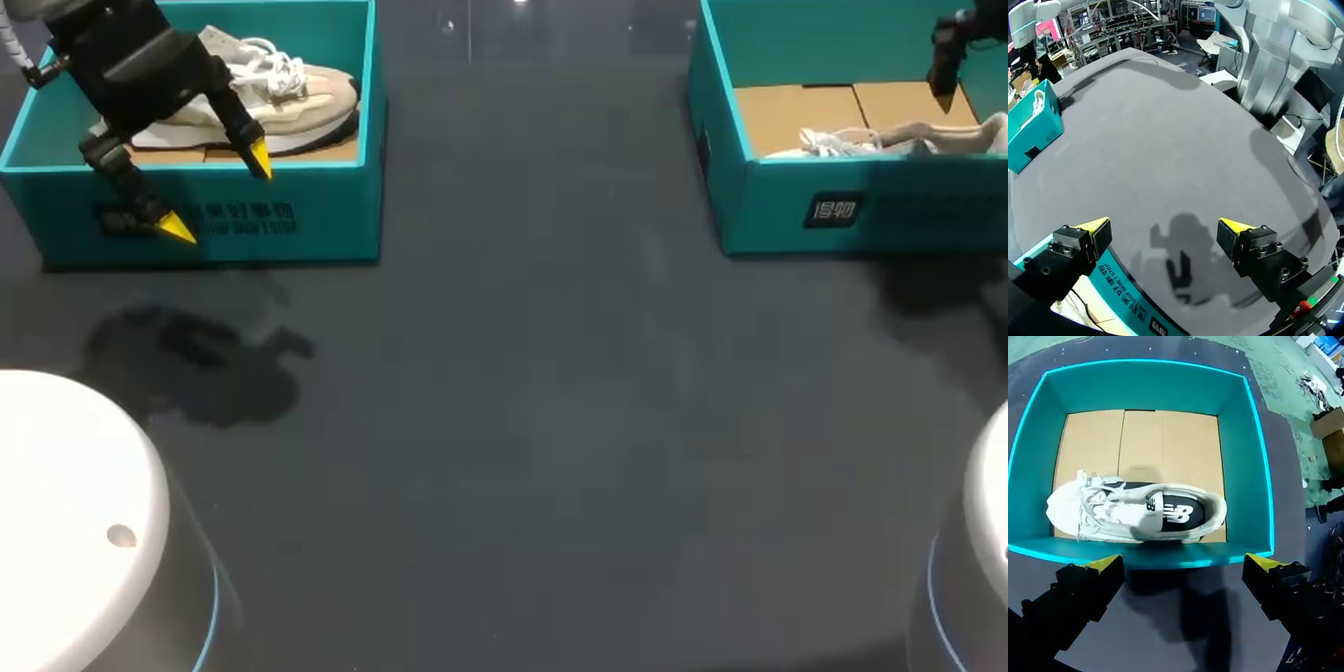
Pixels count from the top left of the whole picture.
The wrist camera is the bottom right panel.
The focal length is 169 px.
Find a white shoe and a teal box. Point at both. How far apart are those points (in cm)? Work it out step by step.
White shoe: at (1137, 513), depth ≈ 21.0 cm
Teal box: at (1140, 382), depth ≈ 24.3 cm
Gap across the image ≈ 22.6 cm
Depth gap = 24.3 - 21.0 = 3.3 cm
Straight-line distance = √(gap across the image² + depth gap²) = √(22.6² + 3.3²) = 22.8 cm
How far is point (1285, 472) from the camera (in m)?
0.39
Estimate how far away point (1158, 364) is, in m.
0.21
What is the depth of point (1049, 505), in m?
0.21
